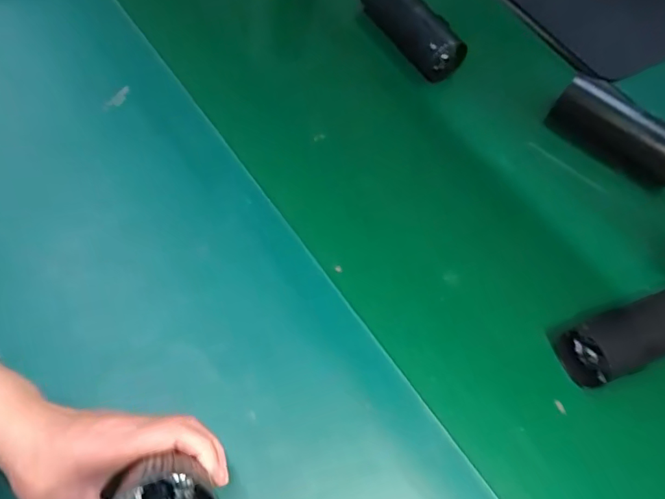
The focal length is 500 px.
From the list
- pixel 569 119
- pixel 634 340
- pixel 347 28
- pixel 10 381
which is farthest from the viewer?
pixel 347 28

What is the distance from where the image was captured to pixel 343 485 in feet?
1.259

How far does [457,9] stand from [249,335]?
99.5cm

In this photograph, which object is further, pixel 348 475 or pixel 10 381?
pixel 348 475

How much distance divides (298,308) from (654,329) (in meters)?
0.313

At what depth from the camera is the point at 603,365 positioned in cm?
45.7

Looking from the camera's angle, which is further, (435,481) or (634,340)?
(634,340)

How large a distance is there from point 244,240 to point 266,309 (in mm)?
72

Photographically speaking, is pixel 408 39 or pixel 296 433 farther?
pixel 408 39

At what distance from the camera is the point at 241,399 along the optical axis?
39.7 centimetres

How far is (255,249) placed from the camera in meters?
0.459

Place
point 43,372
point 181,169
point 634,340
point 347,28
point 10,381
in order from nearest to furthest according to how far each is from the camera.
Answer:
point 10,381
point 43,372
point 634,340
point 181,169
point 347,28

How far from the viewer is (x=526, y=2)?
36.86 inches

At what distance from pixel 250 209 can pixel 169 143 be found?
136 millimetres

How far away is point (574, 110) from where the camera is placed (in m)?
0.638

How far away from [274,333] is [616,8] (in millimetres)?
867

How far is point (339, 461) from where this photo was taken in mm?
391

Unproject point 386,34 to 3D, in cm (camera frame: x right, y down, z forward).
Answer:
(7.4, -29.7, 71.0)

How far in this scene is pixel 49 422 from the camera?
0.945 ft

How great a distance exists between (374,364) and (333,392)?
0.044 metres

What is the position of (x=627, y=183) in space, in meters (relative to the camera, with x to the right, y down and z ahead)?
(0.351, -0.078, 0.622)

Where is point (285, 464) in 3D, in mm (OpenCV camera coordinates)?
(-36, 166, 381)

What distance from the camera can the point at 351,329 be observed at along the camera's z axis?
0.441 m
